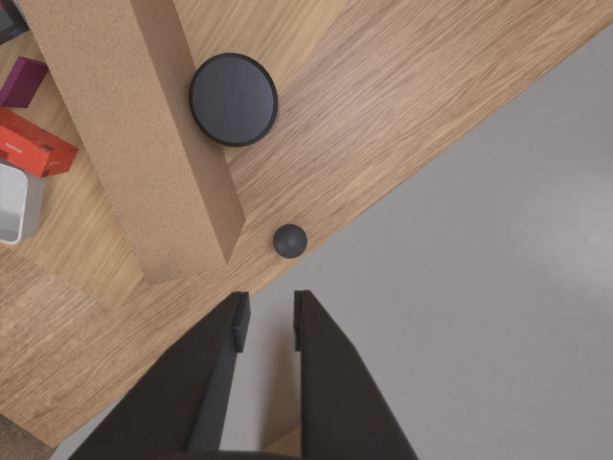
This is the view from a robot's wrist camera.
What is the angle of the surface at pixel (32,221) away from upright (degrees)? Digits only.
0
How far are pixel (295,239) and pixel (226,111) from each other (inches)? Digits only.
6.6
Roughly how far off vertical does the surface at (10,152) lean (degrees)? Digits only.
90
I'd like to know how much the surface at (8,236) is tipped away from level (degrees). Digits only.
87
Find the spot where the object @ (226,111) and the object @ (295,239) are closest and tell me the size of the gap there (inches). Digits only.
4.1
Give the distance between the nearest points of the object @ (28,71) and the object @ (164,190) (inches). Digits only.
3.1
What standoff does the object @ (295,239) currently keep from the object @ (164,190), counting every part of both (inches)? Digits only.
1.5
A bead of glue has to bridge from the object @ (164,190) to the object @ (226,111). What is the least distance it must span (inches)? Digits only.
0.2
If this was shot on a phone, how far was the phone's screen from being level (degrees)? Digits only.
18
